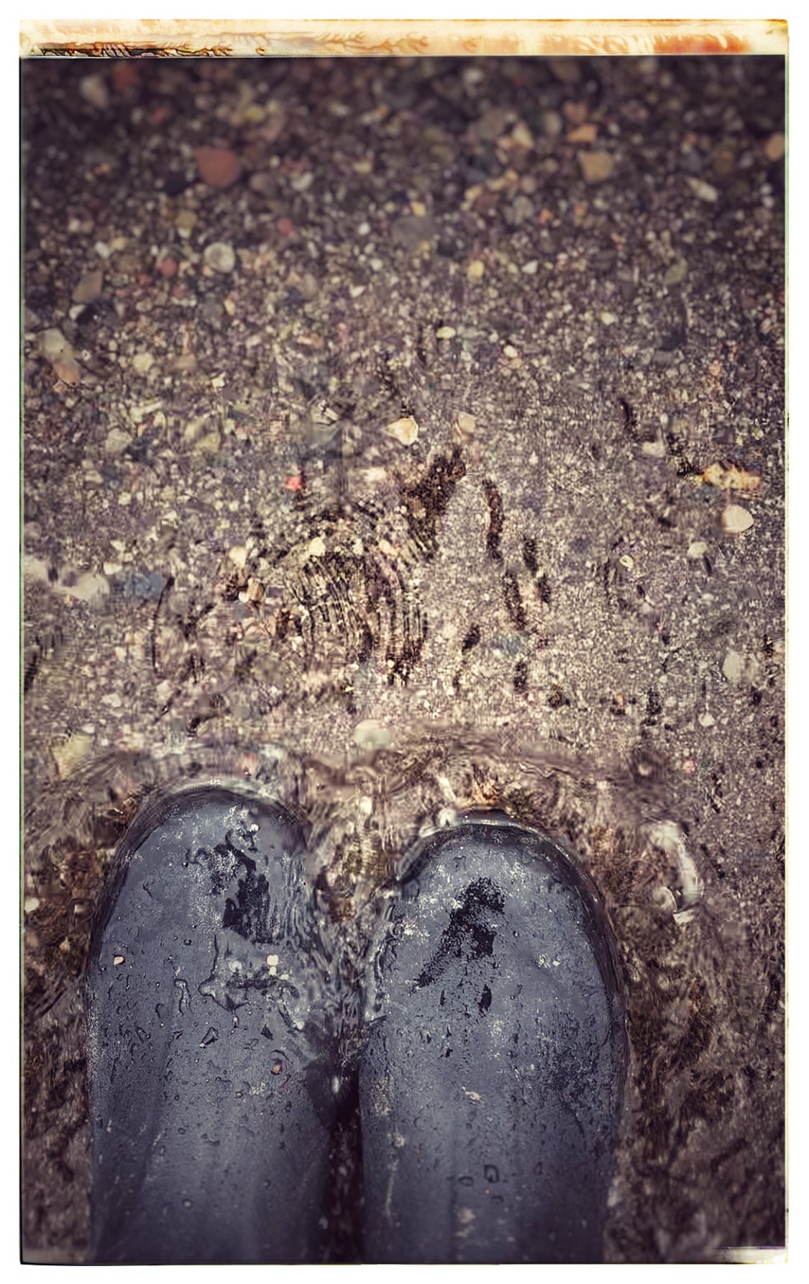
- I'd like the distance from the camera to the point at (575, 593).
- In this image, the depth of the point at (575, 593) is roughly 14.4 inches.
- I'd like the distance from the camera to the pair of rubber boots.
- In this image, the depth of the pair of rubber boots is roughly 14.3 inches.
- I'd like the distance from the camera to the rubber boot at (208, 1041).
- In this image, the depth of the rubber boot at (208, 1041) is roughly 14.2 inches.
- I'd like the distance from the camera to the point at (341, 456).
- In this image, the depth of the point at (341, 456) is roughly 14.4 inches.
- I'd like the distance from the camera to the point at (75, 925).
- In this image, the depth of the point at (75, 925) is roughly 14.5 inches.
